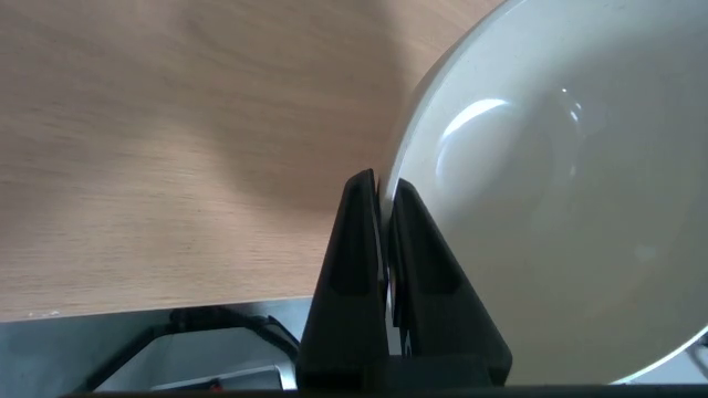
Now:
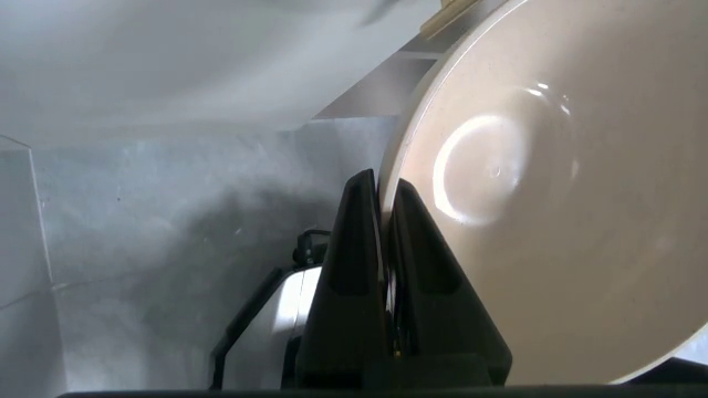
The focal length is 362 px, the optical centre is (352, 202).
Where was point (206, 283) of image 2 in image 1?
[77, 347]
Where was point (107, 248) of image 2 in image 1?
out of view
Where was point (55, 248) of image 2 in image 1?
out of view
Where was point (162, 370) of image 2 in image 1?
out of view
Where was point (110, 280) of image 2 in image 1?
out of view
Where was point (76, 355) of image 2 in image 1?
out of view
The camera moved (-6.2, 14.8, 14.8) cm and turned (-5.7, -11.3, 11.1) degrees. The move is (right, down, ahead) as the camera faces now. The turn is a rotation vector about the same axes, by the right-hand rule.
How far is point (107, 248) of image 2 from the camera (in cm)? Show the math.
Same point in image 1: out of view, so can't triangulate
Estimated depth: about 62.2 cm
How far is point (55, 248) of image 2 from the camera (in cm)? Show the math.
Same point in image 1: out of view, so can't triangulate
Estimated depth: about 59.0 cm
